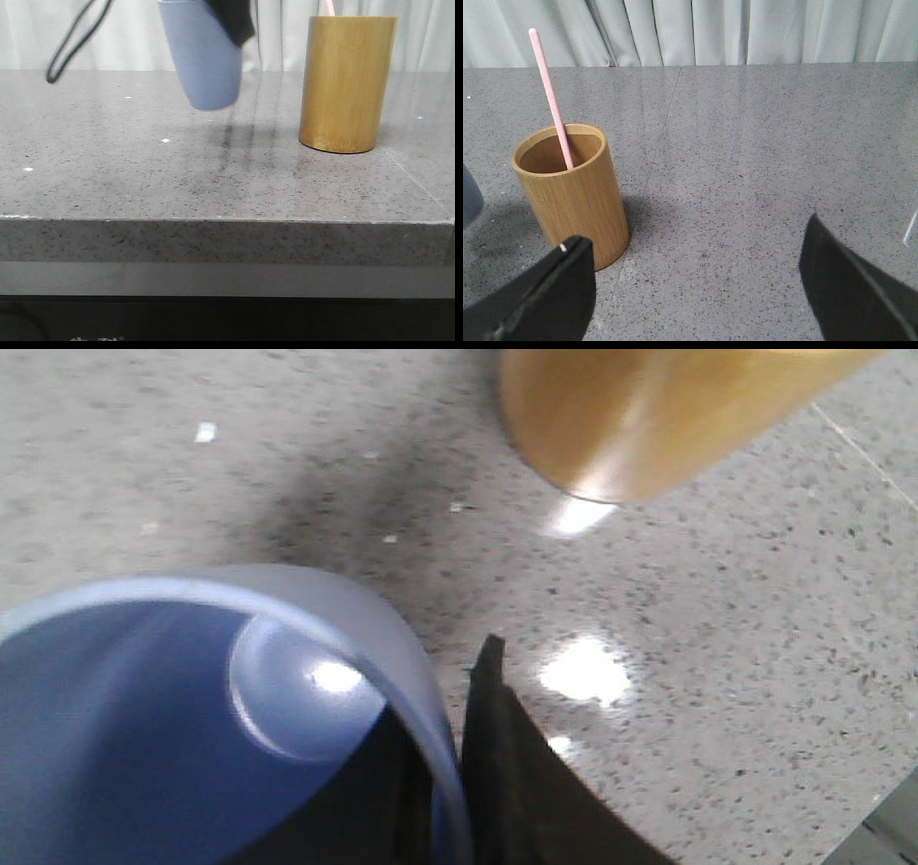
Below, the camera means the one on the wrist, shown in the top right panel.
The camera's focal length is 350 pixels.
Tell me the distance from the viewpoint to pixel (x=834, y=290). 9.1 centimeters
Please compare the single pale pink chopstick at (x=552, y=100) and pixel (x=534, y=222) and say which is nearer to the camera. the single pale pink chopstick at (x=552, y=100)
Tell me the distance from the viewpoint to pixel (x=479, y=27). 75.8 centimeters
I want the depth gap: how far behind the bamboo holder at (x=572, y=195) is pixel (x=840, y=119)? 25.7 centimeters
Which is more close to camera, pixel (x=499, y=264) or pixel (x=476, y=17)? pixel (x=499, y=264)
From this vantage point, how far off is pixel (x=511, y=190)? 46.7 centimeters
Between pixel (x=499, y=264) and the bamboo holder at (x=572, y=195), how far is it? 14.8 centimeters
